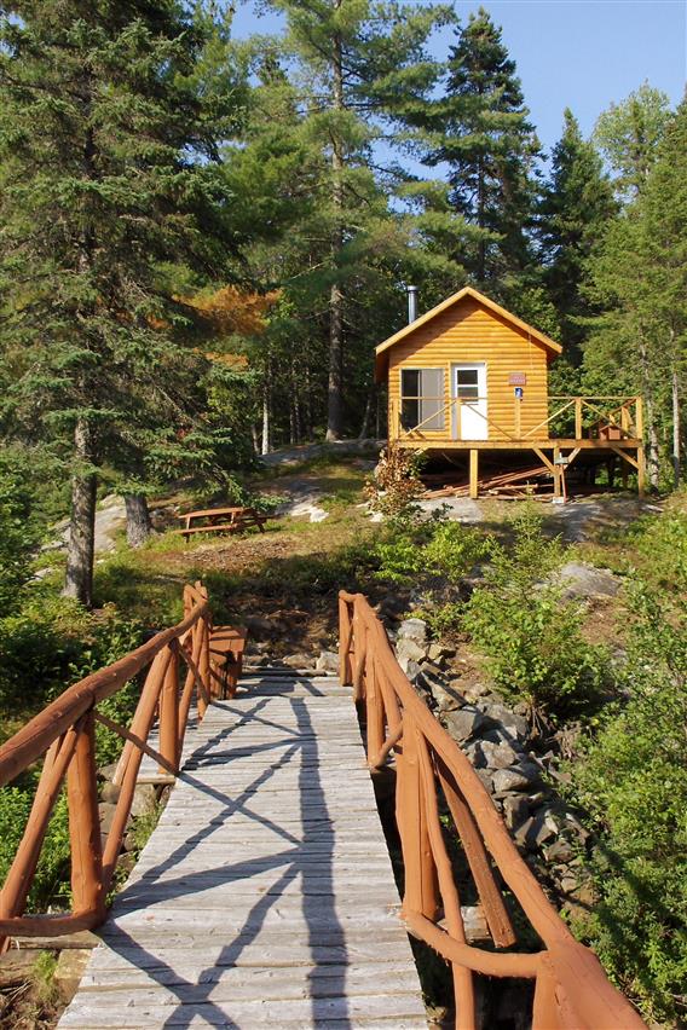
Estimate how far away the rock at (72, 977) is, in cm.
387.3
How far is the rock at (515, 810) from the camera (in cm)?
701.6
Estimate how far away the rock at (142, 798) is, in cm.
637.1
